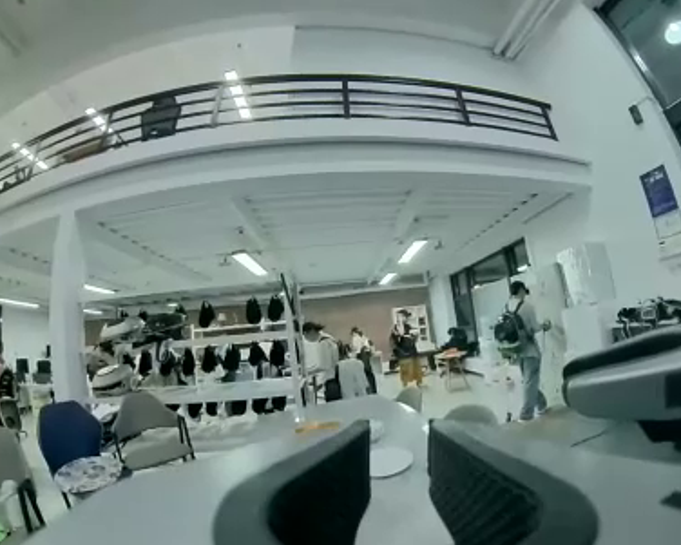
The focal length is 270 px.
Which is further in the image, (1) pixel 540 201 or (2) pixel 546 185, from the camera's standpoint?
(1) pixel 540 201

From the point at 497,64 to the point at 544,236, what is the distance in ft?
8.222

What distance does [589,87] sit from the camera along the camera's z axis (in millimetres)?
1929

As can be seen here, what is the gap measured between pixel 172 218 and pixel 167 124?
1037 mm

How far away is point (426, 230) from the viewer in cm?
413.7

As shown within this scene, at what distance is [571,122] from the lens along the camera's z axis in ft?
7.604

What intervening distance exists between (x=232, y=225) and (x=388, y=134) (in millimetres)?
2239

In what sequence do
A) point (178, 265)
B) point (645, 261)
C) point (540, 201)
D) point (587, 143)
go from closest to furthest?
1. point (645, 261)
2. point (587, 143)
3. point (540, 201)
4. point (178, 265)

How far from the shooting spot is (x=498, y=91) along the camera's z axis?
8.512ft

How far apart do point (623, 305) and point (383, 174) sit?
2.760 m

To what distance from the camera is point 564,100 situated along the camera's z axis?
92.03 inches

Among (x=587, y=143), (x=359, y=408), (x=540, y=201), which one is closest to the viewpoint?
(x=359, y=408)

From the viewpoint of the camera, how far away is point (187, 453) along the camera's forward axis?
146.5 centimetres

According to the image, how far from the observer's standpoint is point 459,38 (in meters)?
2.802

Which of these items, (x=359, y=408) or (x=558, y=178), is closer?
(x=359, y=408)

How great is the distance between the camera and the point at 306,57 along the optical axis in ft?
8.686

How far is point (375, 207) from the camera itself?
3345mm

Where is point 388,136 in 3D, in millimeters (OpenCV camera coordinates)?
(363, -1125, 2103)

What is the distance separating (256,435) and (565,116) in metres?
4.218

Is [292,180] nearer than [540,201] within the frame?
Yes

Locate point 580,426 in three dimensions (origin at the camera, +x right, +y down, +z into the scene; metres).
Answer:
(2.071, 1.386, 1.618)

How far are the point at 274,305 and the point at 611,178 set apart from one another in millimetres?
3669

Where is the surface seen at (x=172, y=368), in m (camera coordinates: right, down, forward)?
(-1.633, 0.887, 2.422)
